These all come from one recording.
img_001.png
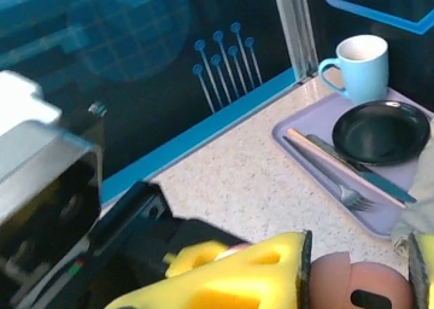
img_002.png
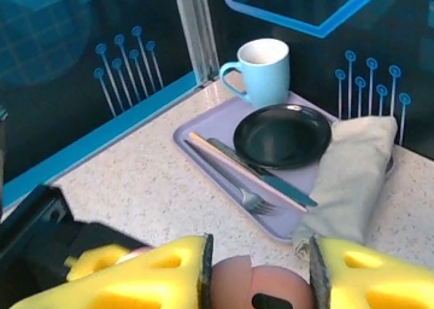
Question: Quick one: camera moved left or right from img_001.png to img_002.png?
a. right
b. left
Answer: a

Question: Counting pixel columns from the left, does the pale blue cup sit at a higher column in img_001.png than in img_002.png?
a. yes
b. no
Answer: a

